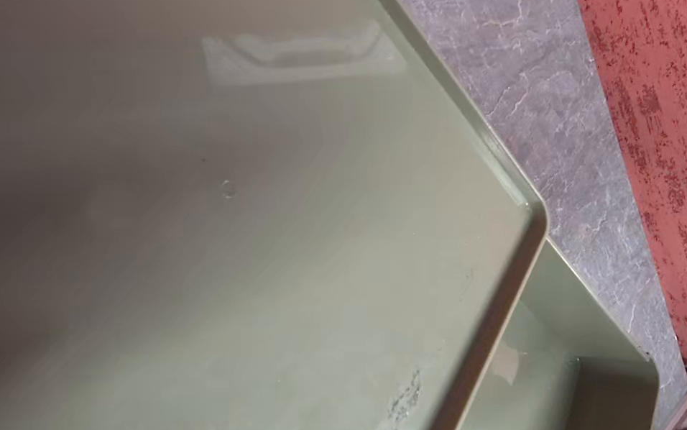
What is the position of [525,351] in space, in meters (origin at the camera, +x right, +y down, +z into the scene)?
(0.115, 0.080, 0.293)

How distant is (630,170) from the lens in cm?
70.2

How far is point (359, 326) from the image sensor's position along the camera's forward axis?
171 millimetres

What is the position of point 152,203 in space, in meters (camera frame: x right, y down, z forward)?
(-0.051, -0.004, 0.147)

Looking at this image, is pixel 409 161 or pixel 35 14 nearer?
pixel 35 14

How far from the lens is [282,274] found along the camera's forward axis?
0.528ft

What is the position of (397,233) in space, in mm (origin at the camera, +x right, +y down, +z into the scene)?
(21, 6, 184)

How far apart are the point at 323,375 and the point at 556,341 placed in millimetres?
210

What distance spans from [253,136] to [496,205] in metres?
0.11

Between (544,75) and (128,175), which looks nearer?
(128,175)

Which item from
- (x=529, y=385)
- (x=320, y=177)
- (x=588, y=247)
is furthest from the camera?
(x=588, y=247)

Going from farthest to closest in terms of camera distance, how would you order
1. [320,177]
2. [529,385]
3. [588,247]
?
[588,247] > [529,385] > [320,177]

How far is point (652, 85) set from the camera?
639 millimetres

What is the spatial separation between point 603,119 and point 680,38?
0.15m

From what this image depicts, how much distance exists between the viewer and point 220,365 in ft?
0.49

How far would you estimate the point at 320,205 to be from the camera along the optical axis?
17.0cm

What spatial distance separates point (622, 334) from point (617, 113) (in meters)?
0.56

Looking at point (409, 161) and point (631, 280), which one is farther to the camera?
point (631, 280)

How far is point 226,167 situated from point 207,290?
3.5cm

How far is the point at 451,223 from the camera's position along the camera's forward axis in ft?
0.65

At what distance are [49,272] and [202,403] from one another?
0.05 m

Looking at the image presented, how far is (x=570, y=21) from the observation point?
0.63m

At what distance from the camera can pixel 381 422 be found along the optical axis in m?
0.17
